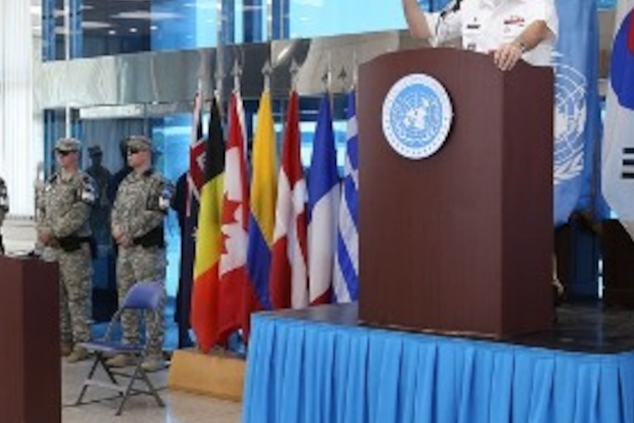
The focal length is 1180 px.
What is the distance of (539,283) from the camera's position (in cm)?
424

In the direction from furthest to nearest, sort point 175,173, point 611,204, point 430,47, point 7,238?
1. point 7,238
2. point 175,173
3. point 611,204
4. point 430,47

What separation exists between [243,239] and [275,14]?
185cm

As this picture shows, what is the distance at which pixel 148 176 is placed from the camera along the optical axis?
8006mm

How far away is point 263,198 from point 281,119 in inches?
44.6

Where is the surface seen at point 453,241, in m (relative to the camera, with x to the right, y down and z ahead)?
(0.48, 0.10, 4.13)

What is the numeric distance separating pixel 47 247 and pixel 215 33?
1.99m

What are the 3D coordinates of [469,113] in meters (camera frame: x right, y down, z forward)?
(0.53, -0.34, 4.09)

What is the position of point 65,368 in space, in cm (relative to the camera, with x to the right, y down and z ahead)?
(-177, 110, 831)

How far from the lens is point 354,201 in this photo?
6747 mm

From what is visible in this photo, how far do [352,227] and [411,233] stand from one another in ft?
8.18

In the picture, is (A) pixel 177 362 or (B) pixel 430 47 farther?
(A) pixel 177 362

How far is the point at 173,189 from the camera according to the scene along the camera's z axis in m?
8.14

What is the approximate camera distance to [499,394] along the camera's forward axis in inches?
153

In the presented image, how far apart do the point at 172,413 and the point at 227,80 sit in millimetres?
2654

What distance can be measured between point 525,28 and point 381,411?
60.9 inches

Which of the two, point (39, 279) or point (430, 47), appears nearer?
point (430, 47)

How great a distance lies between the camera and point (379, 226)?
14.4 feet

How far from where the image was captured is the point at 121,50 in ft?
31.0

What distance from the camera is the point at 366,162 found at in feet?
14.7

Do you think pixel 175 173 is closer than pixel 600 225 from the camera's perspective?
No

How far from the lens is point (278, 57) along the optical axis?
7962 mm

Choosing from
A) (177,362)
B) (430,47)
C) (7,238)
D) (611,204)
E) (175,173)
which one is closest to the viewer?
(430,47)
